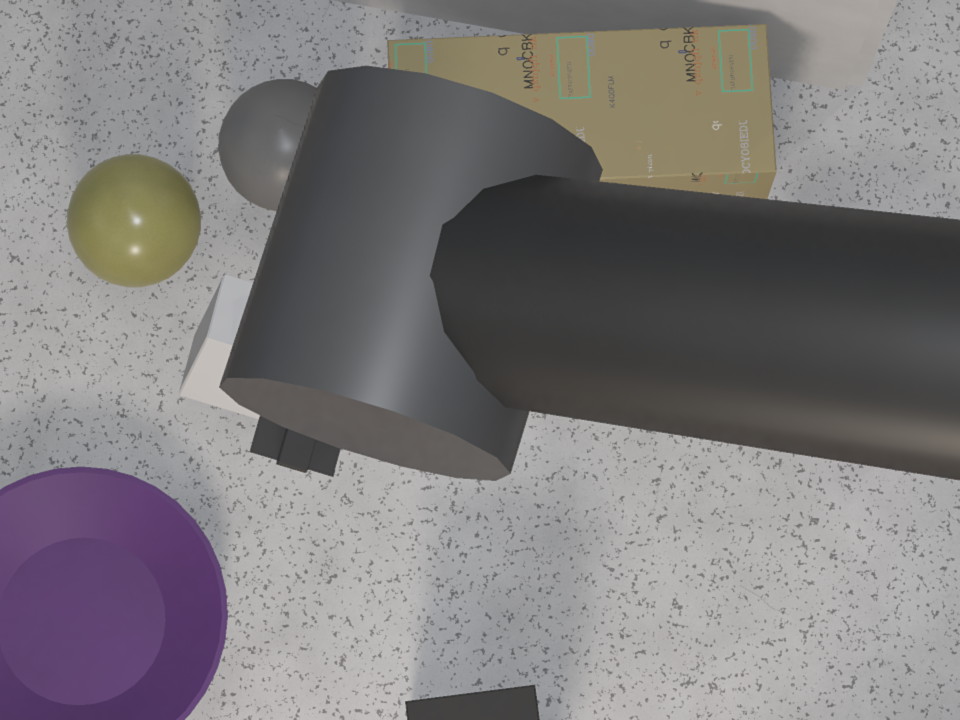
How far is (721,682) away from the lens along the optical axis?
1.38 metres

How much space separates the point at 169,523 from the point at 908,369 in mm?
594

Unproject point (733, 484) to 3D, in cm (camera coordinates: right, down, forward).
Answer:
(12.7, 6.2, 140.1)

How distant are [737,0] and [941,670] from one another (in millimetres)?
344

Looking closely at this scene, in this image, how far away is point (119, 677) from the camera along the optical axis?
4.523 feet

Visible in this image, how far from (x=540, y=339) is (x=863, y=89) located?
0.55m

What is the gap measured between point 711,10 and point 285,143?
21.8 cm

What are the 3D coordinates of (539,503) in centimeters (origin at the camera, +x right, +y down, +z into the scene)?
(3.0, 7.2, 140.0)

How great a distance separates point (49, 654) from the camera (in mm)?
1381

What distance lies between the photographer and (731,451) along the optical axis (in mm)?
1405

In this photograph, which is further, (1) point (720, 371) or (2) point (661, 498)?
(2) point (661, 498)

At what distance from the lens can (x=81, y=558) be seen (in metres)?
1.39

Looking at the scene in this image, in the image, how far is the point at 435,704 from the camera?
1.31 metres

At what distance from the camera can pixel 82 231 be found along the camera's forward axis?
4.511ft

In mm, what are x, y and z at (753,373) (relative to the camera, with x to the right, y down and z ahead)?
(88, 4, 898)

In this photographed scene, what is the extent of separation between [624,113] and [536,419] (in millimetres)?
168

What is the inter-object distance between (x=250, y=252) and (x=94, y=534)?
0.16m

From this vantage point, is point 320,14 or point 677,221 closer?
point 677,221

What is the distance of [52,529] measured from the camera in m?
1.39

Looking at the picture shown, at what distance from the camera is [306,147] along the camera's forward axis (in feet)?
3.29
